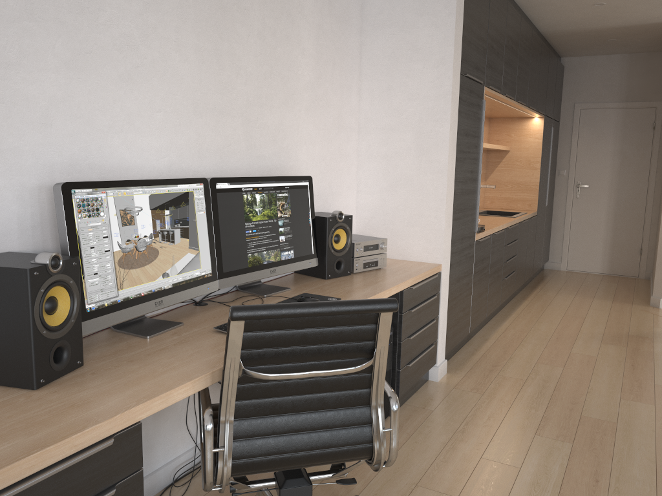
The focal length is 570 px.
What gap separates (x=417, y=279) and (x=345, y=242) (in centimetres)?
46

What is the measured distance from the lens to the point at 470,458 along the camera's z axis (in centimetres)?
268

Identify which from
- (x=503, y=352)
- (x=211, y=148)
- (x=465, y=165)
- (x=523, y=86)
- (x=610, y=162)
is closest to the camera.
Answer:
(x=211, y=148)

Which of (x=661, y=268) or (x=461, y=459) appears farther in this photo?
(x=661, y=268)

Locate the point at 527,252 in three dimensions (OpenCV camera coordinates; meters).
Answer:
(2.08, 0.04, 6.08)

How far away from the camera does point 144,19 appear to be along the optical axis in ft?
6.82

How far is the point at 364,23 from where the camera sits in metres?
3.56

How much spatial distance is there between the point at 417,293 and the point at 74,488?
7.17 feet

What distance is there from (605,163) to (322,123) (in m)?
5.18

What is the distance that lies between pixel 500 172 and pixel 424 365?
3772 millimetres

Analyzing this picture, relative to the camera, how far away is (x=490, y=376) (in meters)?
3.71

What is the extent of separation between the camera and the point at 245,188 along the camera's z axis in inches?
98.7

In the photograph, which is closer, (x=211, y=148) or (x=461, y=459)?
(x=211, y=148)

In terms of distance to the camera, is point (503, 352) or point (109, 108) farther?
point (503, 352)

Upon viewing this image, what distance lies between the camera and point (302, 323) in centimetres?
156

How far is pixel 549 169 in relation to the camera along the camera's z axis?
687cm

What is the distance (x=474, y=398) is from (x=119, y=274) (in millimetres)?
2289

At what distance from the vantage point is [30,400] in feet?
4.74

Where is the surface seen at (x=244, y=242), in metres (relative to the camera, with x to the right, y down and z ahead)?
(-0.38, -0.02, 2.49)

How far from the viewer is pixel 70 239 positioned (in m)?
1.70

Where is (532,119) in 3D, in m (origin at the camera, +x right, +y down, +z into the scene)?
(2.21, -1.41, 6.30)

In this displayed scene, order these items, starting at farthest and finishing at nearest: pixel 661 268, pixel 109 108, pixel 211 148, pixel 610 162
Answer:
pixel 610 162
pixel 661 268
pixel 211 148
pixel 109 108

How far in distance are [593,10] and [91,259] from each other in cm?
487
